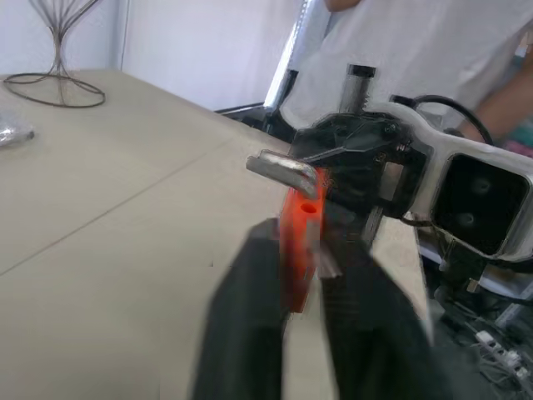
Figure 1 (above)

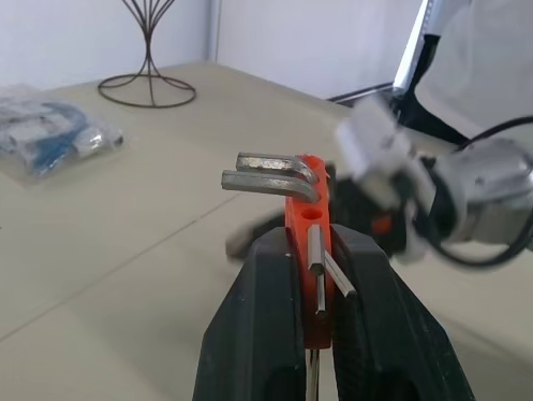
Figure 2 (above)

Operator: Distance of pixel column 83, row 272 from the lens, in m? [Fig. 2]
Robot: 0.329 metres.
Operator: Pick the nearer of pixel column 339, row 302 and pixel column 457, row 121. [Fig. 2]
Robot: Pixel column 339, row 302.
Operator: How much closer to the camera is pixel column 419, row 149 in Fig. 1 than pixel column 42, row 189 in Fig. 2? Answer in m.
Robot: 0.258 metres.
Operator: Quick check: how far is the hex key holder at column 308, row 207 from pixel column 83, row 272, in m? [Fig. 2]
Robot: 0.288 metres.
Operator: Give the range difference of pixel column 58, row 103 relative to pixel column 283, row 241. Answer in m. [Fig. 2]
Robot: 0.462 metres.
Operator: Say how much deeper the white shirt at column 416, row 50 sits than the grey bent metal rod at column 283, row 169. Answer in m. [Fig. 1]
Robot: 0.569 metres.
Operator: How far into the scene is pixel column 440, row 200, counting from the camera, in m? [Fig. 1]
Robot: 0.163 metres.
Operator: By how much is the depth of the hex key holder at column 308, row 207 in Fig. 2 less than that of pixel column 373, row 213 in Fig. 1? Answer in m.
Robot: 0.085 metres.
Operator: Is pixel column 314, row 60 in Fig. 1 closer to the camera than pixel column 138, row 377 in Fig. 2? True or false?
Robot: False.
